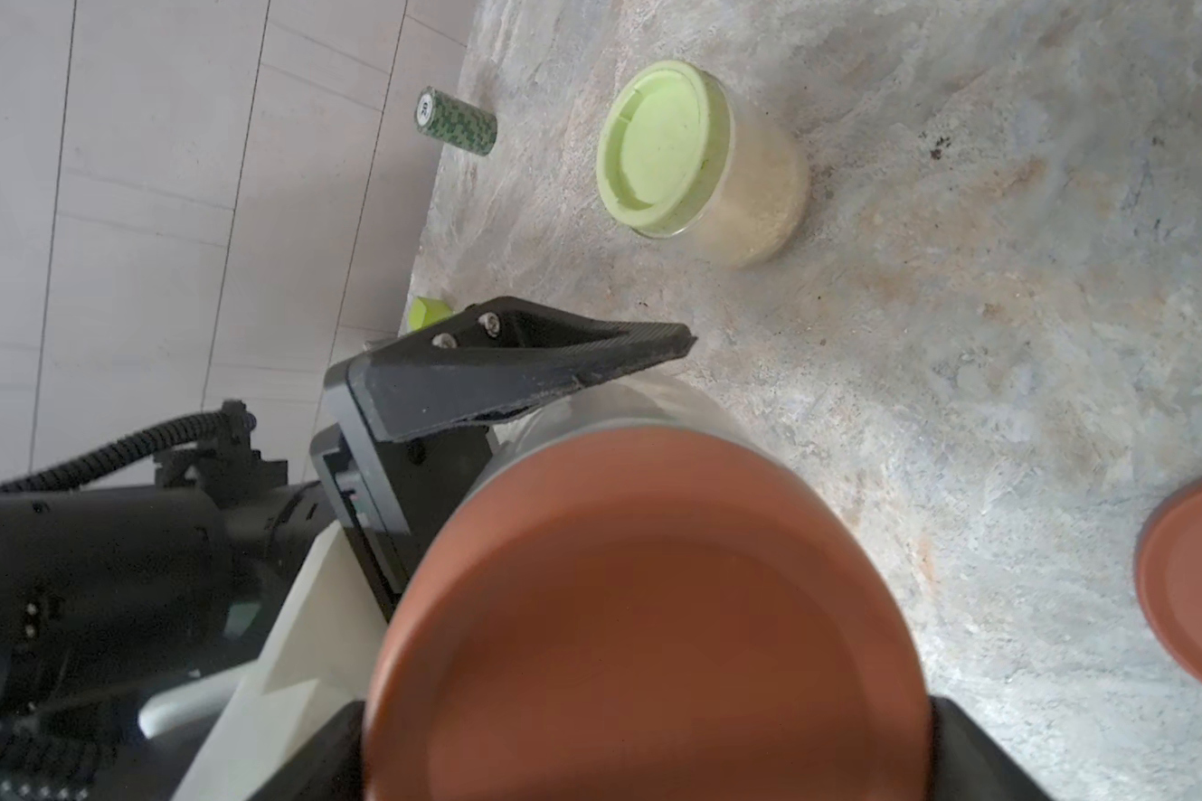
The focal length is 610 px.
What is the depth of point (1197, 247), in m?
0.252
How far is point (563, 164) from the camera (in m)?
0.537
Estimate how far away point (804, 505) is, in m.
0.084
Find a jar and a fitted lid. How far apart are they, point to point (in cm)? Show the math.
Jar: pixel (701, 172), depth ≈ 30.0 cm
Fitted lid: pixel (665, 130), depth ≈ 31.6 cm
Difference across the image ≈ 3.1 cm
Depth difference = 31.6 - 30.0 = 1.6 cm
Distance = sqrt(difference across the image^2 + depth difference^2) = sqrt(3.1^2 + 1.6^2) = 3.5 cm
